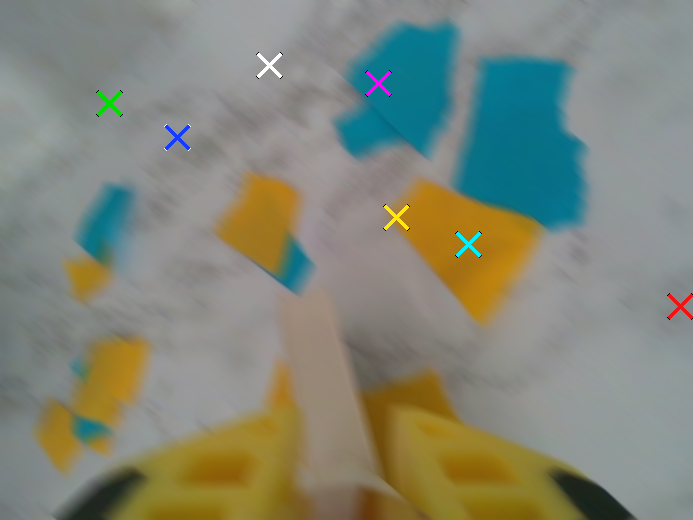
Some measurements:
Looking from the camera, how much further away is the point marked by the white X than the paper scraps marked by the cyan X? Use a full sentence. The depth gap between the paper scraps marked by the cyan X and the farther point marked by the white X is 9.6 cm.
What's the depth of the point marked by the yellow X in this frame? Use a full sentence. The depth of the point marked by the yellow X is 23.8 cm.
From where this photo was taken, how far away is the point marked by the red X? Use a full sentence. The point marked by the red X lies at roughly 17.2 cm from the camera.
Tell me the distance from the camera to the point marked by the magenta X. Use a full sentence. The distance between the lens and the point marked by the magenta X is 26.0 cm.
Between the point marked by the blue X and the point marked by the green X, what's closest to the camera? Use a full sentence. Between the point marked by the blue X and the point marked by the green X, the one closer to the camera is the point marked by the blue X.
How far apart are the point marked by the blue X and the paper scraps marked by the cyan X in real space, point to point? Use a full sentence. Going straight from the point marked by the blue X to the paper scraps marked by the cyan X covers 25.7 cm.
